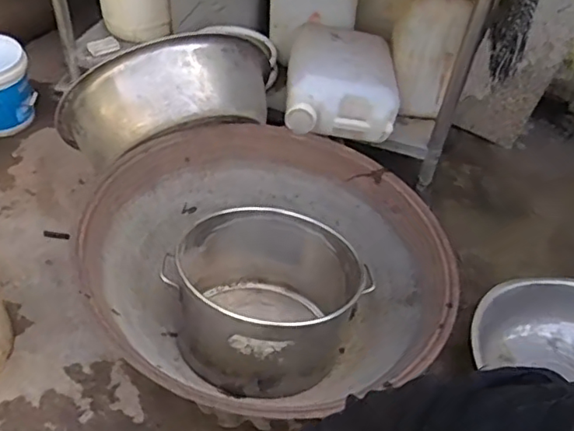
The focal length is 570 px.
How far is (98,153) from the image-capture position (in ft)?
5.458

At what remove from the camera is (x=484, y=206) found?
6.521 feet

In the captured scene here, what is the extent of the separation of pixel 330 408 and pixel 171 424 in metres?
0.506

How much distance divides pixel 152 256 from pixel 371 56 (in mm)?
1019

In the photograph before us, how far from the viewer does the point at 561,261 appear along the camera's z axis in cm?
183.3

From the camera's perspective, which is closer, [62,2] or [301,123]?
[301,123]

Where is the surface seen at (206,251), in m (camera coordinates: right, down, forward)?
(-0.206, 0.092, 1.464)

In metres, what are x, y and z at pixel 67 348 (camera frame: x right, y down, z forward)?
(-0.583, 0.354, 1.521)

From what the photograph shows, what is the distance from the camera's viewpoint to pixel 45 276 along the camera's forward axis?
1620mm

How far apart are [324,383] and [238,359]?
266 mm

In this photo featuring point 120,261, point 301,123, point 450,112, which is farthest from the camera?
point 450,112

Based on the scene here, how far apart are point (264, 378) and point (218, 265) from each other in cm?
38.7

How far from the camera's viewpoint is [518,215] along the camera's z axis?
201.0 cm

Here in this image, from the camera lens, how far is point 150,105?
1489mm

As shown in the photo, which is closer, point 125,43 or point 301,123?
point 301,123

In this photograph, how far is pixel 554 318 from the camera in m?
1.564

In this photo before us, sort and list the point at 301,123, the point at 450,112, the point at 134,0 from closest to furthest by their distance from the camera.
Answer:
the point at 301,123 → the point at 450,112 → the point at 134,0

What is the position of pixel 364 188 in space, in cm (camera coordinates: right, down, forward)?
(20.8, -7.2, 153.9)

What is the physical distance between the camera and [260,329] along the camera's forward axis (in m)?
1.109

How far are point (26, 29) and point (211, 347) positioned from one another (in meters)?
1.630

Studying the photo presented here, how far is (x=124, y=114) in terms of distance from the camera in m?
1.505

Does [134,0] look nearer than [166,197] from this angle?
No

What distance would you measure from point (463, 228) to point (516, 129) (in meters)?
0.655
